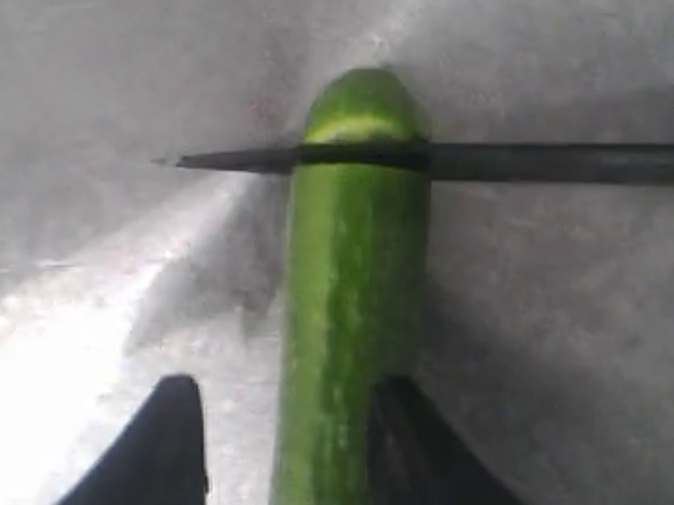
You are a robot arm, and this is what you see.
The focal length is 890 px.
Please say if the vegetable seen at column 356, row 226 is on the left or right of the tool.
right
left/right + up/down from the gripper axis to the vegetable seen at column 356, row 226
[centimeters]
right 1.1 centimeters; up 2.0 centimeters
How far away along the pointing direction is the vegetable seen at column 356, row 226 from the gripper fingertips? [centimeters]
2.6 centimeters
